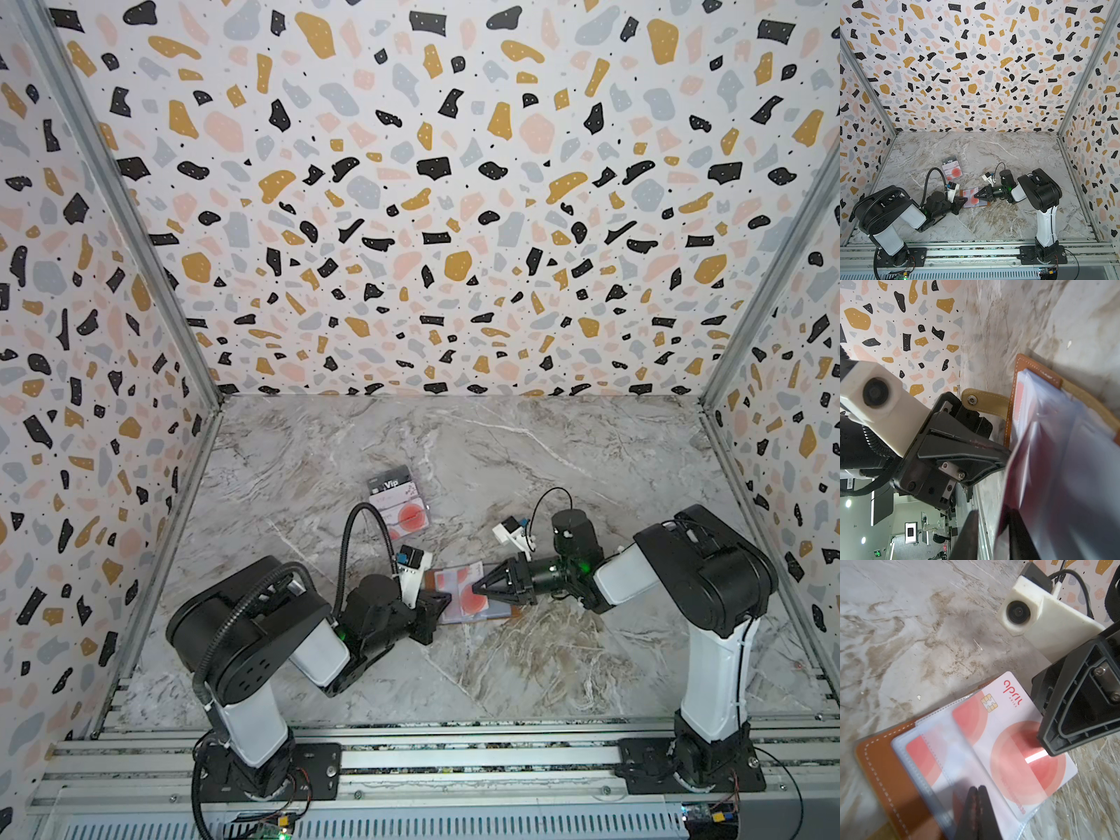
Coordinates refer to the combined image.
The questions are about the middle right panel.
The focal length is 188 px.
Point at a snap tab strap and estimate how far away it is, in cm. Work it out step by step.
Pixel: (984, 403)
Endpoints: (981, 412), (988, 392)
Size in pixels = sqrt((988 - 981)^2 + (412 - 392)^2) = 21 px
Physical size: about 1.9 cm
Depth = focal length * physical size / size in pixels = 188 * 1.9 / 21 = 17.0 cm
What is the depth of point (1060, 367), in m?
0.102
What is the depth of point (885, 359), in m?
0.619
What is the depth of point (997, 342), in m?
0.213
